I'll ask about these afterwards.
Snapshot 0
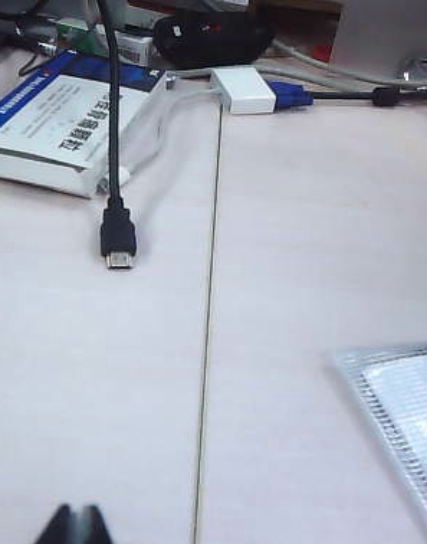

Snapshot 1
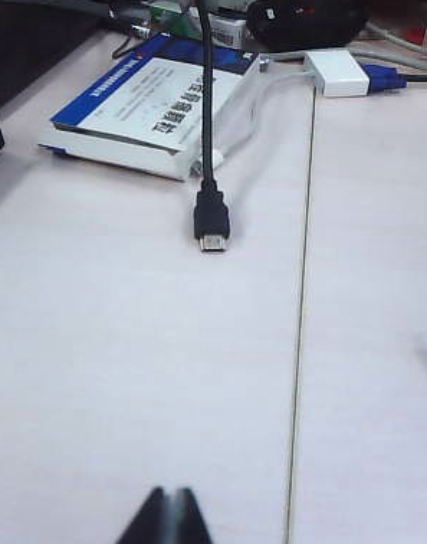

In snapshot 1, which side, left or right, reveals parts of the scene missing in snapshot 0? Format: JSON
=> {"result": "left"}
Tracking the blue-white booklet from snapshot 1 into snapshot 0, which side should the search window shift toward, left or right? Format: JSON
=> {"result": "left"}
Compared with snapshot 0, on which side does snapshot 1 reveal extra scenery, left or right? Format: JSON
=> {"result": "left"}
